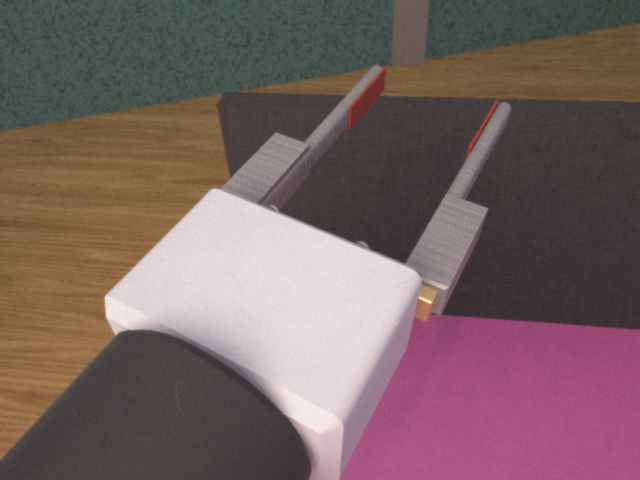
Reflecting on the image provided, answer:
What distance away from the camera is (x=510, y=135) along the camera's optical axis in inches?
14.79

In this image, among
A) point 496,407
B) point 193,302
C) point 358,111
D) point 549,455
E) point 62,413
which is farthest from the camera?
point 496,407

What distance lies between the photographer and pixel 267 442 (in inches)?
5.20

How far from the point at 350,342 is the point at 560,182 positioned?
0.303m

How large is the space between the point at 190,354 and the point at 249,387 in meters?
0.016

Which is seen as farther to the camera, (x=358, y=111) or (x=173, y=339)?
(x=358, y=111)

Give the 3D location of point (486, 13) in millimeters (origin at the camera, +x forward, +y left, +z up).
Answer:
(2355, -710, 966)

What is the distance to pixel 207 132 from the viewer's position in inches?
79.39

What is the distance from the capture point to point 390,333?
154mm

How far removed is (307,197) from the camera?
43.5cm

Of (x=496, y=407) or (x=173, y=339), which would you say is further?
(x=496, y=407)

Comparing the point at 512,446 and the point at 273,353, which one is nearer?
the point at 273,353

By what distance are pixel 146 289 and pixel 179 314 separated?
14 mm

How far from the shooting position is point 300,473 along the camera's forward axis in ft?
0.466

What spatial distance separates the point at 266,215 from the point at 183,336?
50 mm

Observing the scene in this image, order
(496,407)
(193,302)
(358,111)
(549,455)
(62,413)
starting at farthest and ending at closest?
(496,407)
(549,455)
(358,111)
(193,302)
(62,413)

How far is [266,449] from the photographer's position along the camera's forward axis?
0.431 feet

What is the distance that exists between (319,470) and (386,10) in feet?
7.564

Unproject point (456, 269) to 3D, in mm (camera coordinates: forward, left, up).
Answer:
(185, -46, -10)

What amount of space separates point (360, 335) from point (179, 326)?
0.164 feet

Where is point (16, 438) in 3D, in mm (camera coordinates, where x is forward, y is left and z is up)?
(1118, 614, -402)

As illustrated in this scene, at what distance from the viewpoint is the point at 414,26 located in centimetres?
226.1

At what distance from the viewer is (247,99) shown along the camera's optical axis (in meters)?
0.396
